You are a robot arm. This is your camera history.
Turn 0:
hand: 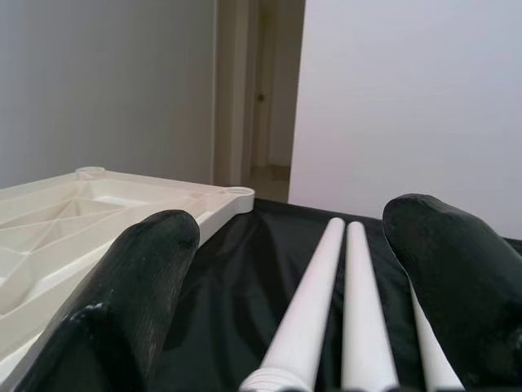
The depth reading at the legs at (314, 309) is 0.27 m.
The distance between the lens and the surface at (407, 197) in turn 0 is 0.09 m.
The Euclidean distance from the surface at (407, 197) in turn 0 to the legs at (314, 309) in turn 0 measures 0.21 m.
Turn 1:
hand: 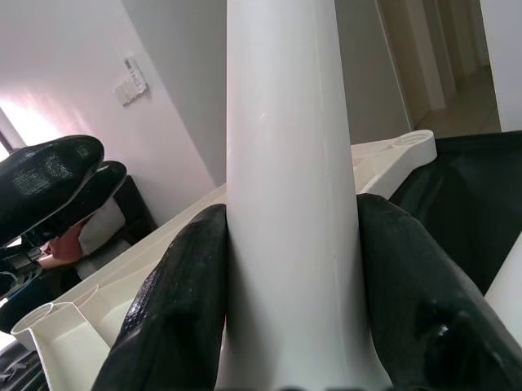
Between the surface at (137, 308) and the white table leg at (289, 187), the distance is 0.04 m.
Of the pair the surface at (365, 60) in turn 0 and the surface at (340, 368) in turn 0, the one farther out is the surface at (365, 60) in turn 0.
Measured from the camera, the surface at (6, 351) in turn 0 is 0.22 m away.
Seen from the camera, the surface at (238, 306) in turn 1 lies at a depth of 0.08 m.
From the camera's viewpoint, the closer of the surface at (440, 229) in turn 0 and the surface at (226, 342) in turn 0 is the surface at (440, 229) in turn 0.
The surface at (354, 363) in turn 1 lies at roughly 0.07 m from the camera.
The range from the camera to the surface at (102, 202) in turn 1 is 0.21 m.
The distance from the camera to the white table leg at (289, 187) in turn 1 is 0.08 m.
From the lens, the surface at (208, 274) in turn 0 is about 0.36 m away.
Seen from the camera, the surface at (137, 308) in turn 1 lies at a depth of 0.06 m.
